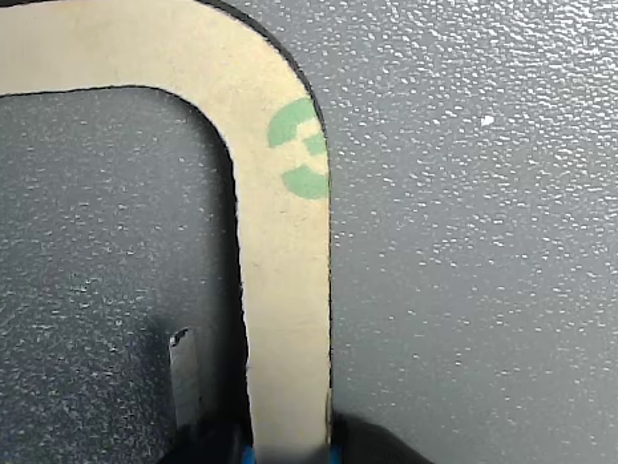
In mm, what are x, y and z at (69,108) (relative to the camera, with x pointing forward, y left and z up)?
(103, 28, 15)

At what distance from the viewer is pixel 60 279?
0.113 meters

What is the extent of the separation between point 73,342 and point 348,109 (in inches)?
1.86

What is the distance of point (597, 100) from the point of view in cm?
10.6

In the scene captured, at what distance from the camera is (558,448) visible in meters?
0.127

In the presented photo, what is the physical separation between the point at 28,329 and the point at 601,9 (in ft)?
0.274

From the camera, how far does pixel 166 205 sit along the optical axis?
0.110m

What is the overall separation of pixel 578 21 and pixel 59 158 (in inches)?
2.52

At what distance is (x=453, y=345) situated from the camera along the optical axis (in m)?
0.119

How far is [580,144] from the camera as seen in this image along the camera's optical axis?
0.108m

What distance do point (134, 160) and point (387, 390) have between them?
4.5 centimetres

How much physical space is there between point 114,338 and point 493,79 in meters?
0.058

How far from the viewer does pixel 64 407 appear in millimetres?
122

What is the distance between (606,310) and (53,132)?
0.075 meters

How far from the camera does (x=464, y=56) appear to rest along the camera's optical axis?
103mm

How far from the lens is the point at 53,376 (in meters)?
0.120

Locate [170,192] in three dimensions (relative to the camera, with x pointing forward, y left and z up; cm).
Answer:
(10.9, 1.7, 0.5)

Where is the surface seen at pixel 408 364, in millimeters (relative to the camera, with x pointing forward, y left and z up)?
(120, -13, -17)
